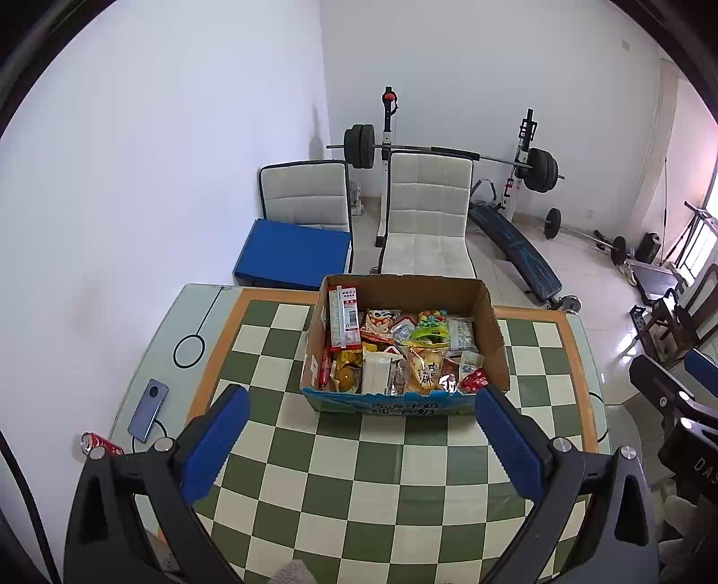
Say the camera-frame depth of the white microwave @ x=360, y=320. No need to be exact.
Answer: I can't spot any white microwave.
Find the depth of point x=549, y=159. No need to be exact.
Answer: Roughly 128 cm.
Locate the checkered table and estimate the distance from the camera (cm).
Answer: x=359, y=476, 39 cm
